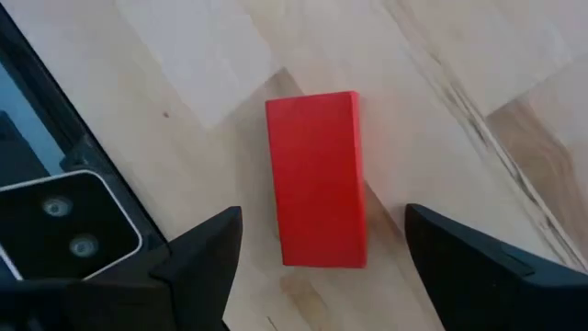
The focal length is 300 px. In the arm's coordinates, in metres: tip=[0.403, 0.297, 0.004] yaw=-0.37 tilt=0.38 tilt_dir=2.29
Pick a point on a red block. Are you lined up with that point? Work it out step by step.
Red block: at (317, 179)
Spot straight below the gripper: (328, 216)
Offset right in the image ≈ -0.002 m
Offset up in the image ≈ 0.015 m
Image right, in the arm's axes = (cos(yaw), sin(yaw)) = (cos(-0.37), sin(-0.37)) = (0.932, -0.362)
Image up, in the arm's axes = (-sin(yaw), cos(yaw)) = (0.362, 0.932)
Move = offset right × image right + offset up × image up = -0.002 × (0.932, -0.362) + 0.015 × (0.362, 0.932) = (0.004, 0.015) m
New position = tip + move = (0.403, 0.297) + (0.004, 0.015) = (0.407, 0.312) m
Length of the move = √(0.004² + 0.015²) = 0.016 m
Lined up (within 0.02 m)? 0.016 < 0.02, so yes
